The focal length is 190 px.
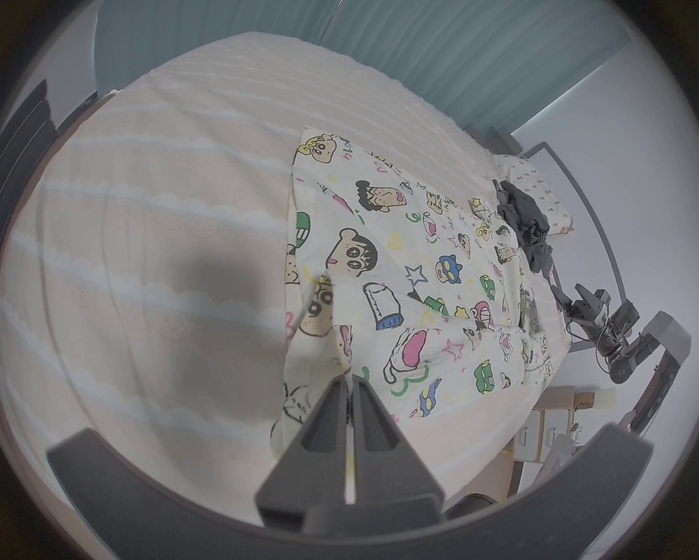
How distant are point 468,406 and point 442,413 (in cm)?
5.2

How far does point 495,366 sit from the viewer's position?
188 millimetres

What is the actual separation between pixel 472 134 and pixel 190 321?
1.985 metres

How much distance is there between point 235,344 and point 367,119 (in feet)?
1.389

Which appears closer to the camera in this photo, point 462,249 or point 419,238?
point 419,238

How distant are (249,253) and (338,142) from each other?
0.594 ft

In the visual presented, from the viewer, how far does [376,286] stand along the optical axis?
129 mm

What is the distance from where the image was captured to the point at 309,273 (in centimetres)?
14.0

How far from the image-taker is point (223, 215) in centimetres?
13.3

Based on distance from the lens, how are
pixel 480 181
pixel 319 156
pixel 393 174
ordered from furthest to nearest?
pixel 480 181, pixel 393 174, pixel 319 156

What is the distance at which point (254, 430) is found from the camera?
94 mm

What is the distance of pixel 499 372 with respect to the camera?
19.0 cm

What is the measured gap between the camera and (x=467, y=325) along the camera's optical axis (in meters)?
0.164

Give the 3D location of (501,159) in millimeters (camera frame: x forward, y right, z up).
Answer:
(940, 1063, 839)

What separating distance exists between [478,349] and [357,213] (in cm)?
19.5

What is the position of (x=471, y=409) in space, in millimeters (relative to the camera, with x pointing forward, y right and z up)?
(177, 150, -158)

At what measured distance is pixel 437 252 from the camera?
0.770ft

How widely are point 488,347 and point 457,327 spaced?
0.081 metres

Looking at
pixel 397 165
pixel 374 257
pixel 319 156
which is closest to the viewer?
pixel 374 257

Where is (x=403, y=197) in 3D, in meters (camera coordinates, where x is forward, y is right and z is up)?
(0.220, 0.069, 0.103)

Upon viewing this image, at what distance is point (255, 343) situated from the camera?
11.5 cm

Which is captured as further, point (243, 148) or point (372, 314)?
point (243, 148)

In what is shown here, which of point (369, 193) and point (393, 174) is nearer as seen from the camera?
point (369, 193)
